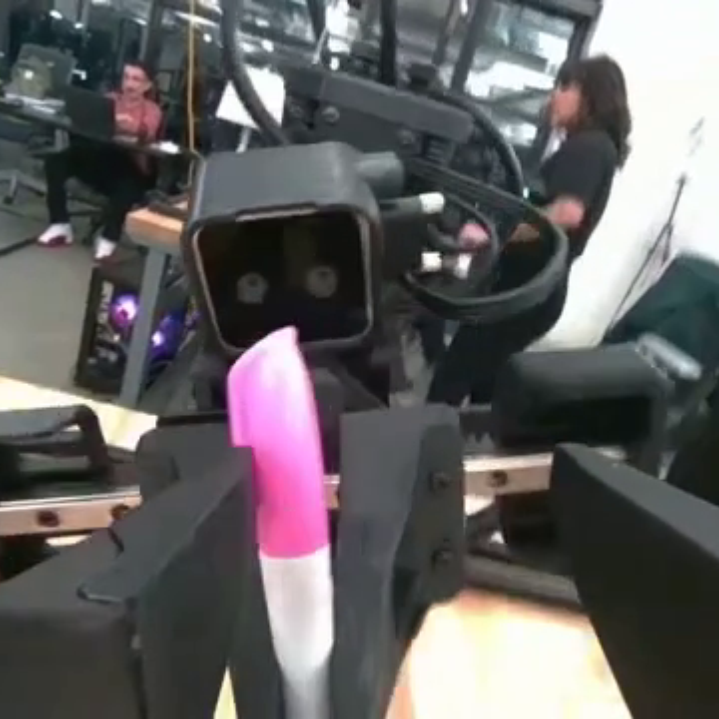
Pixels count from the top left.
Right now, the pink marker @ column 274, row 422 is 2.5 cm from the gripper tips.
